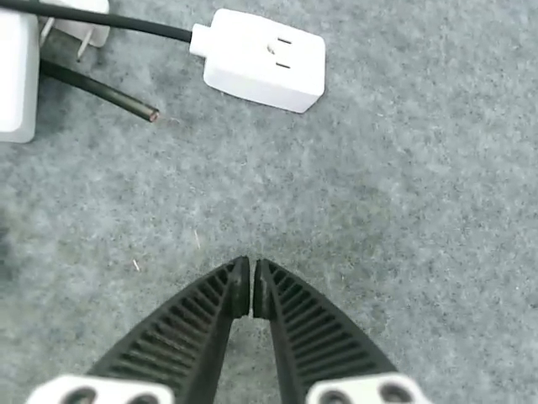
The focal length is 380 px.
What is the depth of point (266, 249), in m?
0.16
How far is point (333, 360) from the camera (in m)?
0.09
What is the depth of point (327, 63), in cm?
19.1
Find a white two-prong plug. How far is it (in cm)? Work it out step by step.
Location: (262, 61)
Endpoints: (192, 41), (324, 77)
Apparent span = √((324 - 192)² + (77 - 41)²) = 137 px
True span ≈ 5.7 cm
Distance = focal length · true span / apparent span = 380 · 5.7 / 137 = 15.8 cm
